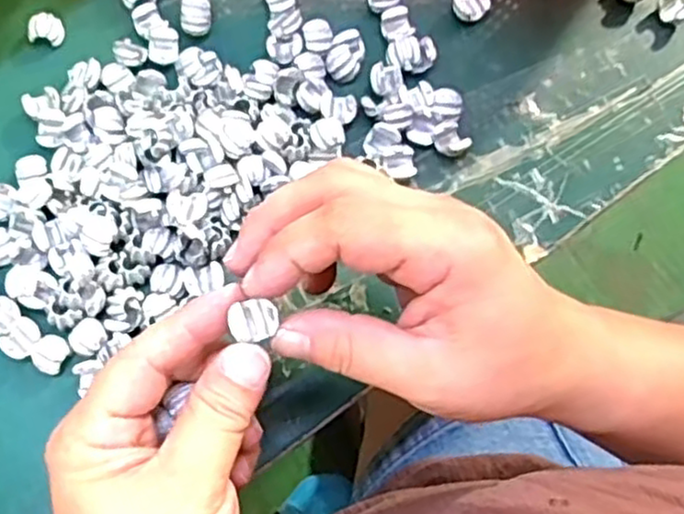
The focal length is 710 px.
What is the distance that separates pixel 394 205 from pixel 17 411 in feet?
0.61

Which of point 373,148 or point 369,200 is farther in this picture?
point 373,148

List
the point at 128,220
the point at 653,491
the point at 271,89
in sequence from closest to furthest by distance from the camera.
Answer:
the point at 653,491 → the point at 128,220 → the point at 271,89

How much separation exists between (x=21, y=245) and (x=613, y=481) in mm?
250

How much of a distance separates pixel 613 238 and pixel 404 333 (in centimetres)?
100.0

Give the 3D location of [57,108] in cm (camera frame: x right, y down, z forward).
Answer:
(-13.5, -7.0, 33.0)

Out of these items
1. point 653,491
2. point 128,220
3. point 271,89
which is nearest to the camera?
point 653,491

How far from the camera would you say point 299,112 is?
34.2 centimetres

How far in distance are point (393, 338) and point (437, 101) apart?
158 millimetres

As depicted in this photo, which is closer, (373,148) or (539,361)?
(539,361)

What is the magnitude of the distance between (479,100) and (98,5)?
7.66 inches

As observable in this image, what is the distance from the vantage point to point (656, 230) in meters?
1.17

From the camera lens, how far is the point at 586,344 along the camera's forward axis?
24.6 centimetres

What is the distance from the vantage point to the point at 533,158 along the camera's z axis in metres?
0.36

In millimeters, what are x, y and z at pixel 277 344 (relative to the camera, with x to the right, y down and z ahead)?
(-22, 29, 236)

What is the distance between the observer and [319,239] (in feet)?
0.72

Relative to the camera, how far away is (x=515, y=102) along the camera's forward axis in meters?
0.36

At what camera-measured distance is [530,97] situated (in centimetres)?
36.6

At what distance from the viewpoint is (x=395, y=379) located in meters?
0.23

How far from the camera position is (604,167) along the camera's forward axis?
0.36 meters

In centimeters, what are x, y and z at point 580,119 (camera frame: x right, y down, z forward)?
(11.2, -6.5, 36.6)

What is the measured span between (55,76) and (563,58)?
0.25 m

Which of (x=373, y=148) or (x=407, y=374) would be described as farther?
(x=373, y=148)
